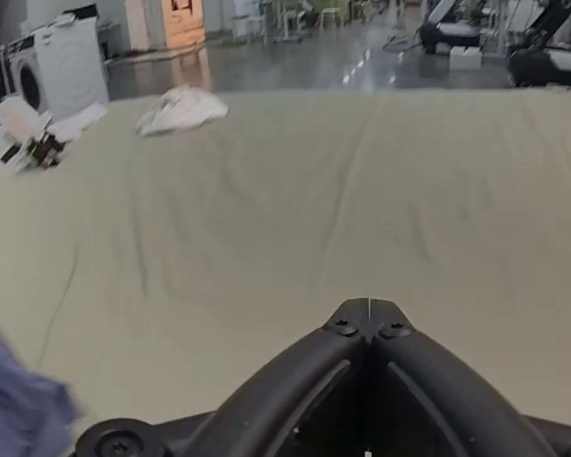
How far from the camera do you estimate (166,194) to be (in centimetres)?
58.4

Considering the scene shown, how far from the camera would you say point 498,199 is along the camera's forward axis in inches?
16.81

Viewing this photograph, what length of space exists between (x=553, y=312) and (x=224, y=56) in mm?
5465

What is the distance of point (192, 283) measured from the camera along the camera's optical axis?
0.405 meters

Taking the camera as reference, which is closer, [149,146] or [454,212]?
[454,212]

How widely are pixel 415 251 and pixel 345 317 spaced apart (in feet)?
1.060

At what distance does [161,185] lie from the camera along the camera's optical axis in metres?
0.611

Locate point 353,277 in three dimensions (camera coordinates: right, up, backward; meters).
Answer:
(0.070, -0.053, -0.375)

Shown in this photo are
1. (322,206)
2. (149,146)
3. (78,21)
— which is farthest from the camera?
(78,21)

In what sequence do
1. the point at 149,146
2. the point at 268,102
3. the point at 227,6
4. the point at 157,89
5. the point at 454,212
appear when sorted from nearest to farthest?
the point at 454,212
the point at 149,146
the point at 268,102
the point at 157,89
the point at 227,6

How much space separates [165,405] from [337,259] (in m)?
0.234

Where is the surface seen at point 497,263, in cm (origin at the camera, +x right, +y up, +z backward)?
(22.4, -4.7, -34.3)

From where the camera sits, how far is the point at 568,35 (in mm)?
2729

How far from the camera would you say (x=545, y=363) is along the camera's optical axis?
0.787 feet

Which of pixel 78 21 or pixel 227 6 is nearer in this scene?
pixel 78 21

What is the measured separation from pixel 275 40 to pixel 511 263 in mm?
5975

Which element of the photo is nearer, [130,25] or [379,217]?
[379,217]

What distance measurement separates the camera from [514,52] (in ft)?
6.523

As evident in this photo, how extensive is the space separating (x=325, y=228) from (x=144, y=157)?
0.473 m

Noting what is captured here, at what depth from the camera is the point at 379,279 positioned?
14.42 inches

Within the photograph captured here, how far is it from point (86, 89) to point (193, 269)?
2.650 m

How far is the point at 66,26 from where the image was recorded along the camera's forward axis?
2.072 meters

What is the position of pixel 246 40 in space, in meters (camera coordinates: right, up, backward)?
(-0.812, 3.228, -5.779)
